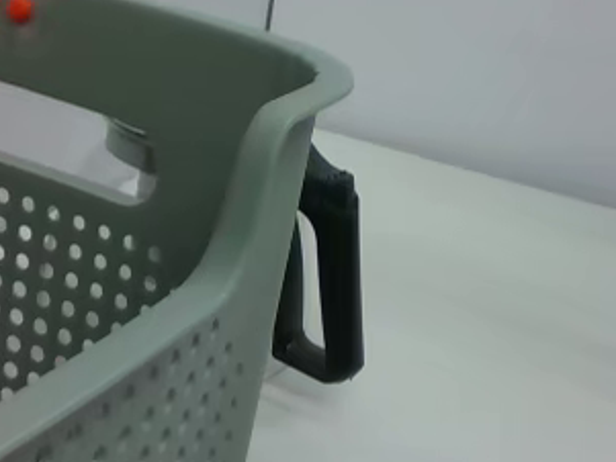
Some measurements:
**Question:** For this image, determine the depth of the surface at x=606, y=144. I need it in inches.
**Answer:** About 34.8 inches

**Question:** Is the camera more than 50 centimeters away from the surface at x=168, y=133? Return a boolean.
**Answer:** False

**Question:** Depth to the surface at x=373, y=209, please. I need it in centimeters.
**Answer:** About 78.5 centimeters

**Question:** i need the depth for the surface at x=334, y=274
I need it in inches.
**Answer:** About 20.2 inches

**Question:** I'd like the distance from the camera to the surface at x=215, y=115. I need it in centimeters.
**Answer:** About 35.8 centimeters

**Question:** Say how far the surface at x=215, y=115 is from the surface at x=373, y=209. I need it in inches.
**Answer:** About 17.0 inches

